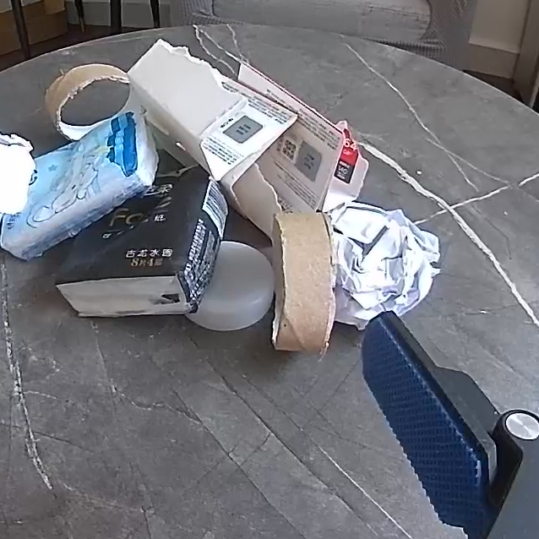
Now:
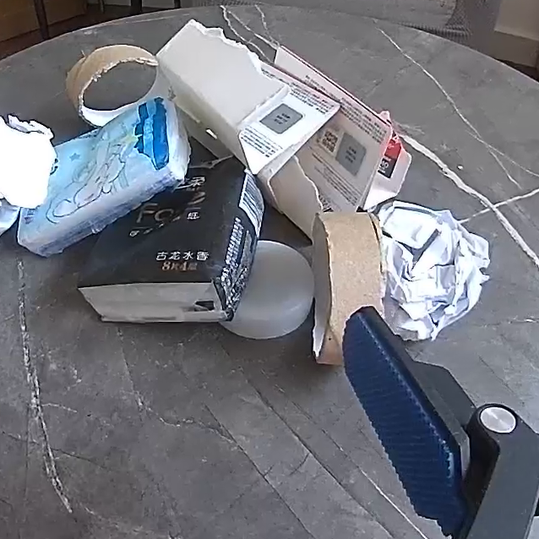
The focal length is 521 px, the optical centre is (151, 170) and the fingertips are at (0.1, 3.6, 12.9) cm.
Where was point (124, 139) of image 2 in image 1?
[97, 150]
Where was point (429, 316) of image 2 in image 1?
[380, 305]
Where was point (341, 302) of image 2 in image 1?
[294, 293]
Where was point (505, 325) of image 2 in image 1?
[460, 316]
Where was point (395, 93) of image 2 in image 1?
[359, 104]
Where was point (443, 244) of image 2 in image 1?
[391, 239]
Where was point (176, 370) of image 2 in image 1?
[146, 359]
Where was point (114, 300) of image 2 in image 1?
[88, 294]
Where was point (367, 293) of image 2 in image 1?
[318, 283]
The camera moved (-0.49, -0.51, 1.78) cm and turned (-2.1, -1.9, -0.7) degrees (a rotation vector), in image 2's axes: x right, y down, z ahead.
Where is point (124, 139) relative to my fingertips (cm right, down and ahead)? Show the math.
Same point in image 1: (97, 150)
Lens distortion: small
With the camera's turn undone = (97, 150) rotated by (2.1, 1.9, 0.7) degrees = (115, 130)
Parallax in x = 115 - 124 = -9 px, too small to triangulate
Estimated depth ≈ 21.0 cm
Right of the camera = (x - centre x) * depth / focal length = (124 - 151) * 21.0 / 521 = -1.1 cm
Down from the camera = (y - centre y) * depth / focal length = (139 - 170) * 21.0 / 521 = -1.2 cm
From the fingertips = (right, down, depth) - fingertips = (-1.1, -1.2, 21.0) - (0.1, 3.6, 12.9) = (-1.2, -4.8, 8.1) cm
Between the fingers? no
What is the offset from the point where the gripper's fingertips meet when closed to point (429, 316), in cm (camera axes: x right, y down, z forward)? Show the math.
Same point in image 1: (380, 305)
Lens distortion: too large to triangulate
Estimated depth ≈ 15.1 cm
Right of the camera ≈ 9.3 cm
Down from the camera ≈ 4.9 cm
From the fingertips = (right, down, depth) - fingertips = (9.3, 4.9, 15.1) - (0.1, 3.6, 12.9) = (9.2, 1.3, 2.2) cm
Between the fingers? no
